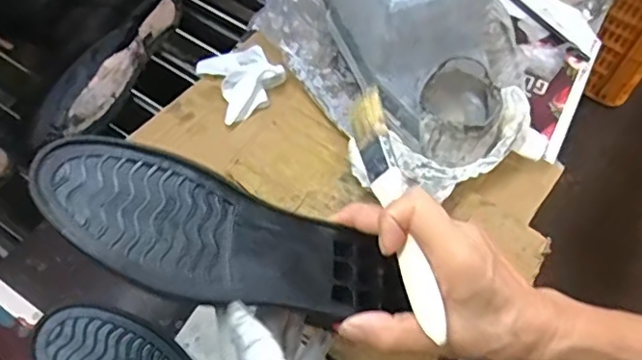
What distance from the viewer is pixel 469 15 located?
47.7 centimetres

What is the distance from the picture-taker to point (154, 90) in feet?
2.827

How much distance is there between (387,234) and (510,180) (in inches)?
9.22

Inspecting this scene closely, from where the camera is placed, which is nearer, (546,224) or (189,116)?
(189,116)

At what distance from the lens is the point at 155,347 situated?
0.433 m

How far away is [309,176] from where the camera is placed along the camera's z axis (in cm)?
50.4

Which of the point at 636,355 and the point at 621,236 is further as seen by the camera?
the point at 621,236

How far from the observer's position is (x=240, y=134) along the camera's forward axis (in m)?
0.527

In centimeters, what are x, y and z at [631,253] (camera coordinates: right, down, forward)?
(72.2, 17.1, 137.1)

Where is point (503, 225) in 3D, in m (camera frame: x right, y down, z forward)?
(0.152, 0.038, 0.490)

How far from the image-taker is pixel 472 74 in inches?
19.85

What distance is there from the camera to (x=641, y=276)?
54.25 inches

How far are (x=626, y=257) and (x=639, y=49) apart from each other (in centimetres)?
48.6

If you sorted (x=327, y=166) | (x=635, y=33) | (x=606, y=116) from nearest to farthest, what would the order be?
(x=327, y=166) → (x=635, y=33) → (x=606, y=116)

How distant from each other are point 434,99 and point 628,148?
123.7 cm

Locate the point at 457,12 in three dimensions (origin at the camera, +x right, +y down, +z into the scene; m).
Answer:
(0.107, -0.132, 0.464)

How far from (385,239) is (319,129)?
218 millimetres

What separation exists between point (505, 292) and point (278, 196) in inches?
8.67

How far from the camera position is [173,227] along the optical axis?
1.112 ft

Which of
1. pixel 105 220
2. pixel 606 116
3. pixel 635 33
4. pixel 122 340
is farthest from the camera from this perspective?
pixel 606 116

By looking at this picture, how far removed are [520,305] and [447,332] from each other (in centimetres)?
4.4

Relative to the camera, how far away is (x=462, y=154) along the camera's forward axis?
48.3 centimetres

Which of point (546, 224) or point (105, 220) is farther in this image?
point (546, 224)
